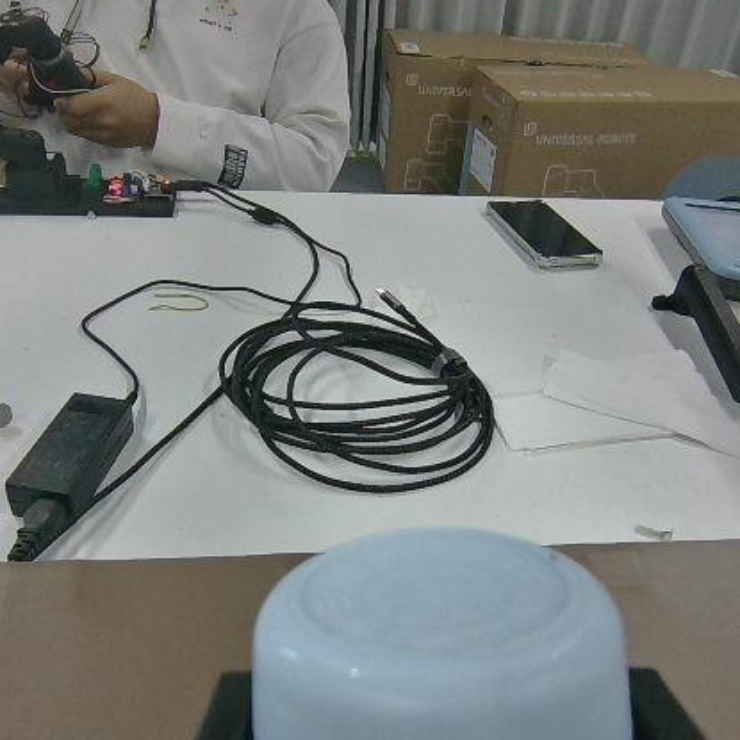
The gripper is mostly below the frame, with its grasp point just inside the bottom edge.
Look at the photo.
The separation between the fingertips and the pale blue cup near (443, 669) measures 49 mm.
